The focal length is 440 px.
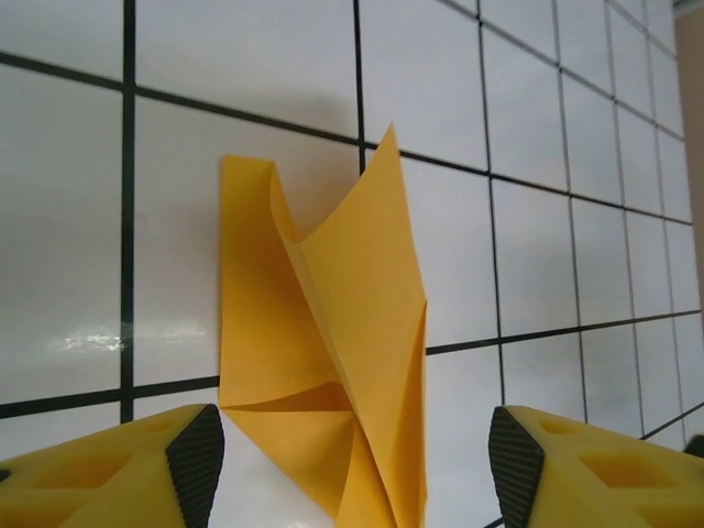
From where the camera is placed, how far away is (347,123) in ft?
0.655

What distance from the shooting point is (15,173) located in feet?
0.406

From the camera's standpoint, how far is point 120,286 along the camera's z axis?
138 millimetres

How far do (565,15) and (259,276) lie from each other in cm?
34.5

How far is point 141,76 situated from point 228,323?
3.56 inches

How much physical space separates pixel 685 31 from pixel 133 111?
735 mm

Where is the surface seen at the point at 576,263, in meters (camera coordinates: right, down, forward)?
(0.169, -0.002, 0.322)

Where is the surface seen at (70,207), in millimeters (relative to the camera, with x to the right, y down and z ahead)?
(-85, -18, 131)

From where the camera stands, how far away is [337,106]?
197mm

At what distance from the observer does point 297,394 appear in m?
0.172

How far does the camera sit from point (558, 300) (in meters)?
0.302

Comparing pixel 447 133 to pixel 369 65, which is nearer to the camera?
pixel 369 65

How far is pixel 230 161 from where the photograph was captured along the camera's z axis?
6.44 inches

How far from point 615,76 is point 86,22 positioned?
433 millimetres

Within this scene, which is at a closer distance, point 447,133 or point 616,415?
point 447,133

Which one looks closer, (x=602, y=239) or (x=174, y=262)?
(x=174, y=262)

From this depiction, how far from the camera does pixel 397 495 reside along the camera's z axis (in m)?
0.183

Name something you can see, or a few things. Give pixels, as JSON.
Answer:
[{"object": "paper plane", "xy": [331, 364]}]
